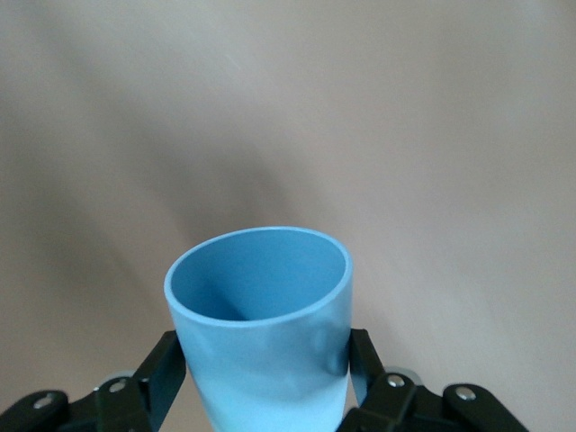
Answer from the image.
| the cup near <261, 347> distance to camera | 0.108 m |
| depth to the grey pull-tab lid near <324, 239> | grey pull-tab lid not visible |
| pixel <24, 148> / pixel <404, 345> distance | 0.418 m |
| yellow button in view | false |
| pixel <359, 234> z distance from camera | 0.314 m |
